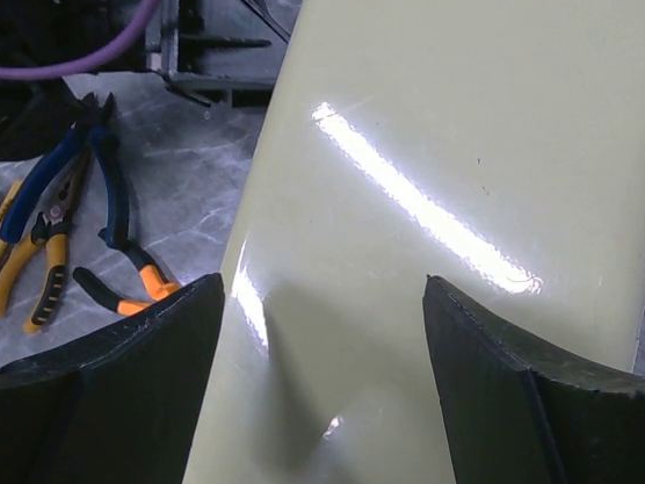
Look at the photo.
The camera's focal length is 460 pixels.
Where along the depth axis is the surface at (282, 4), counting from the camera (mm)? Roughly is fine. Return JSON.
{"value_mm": 394}
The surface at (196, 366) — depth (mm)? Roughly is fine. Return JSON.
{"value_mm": 125}
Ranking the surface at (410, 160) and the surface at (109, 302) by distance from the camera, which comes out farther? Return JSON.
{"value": "surface at (109, 302)"}
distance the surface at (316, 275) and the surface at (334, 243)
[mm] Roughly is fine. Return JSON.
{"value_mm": 13}
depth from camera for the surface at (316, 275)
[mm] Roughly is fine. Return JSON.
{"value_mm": 166}
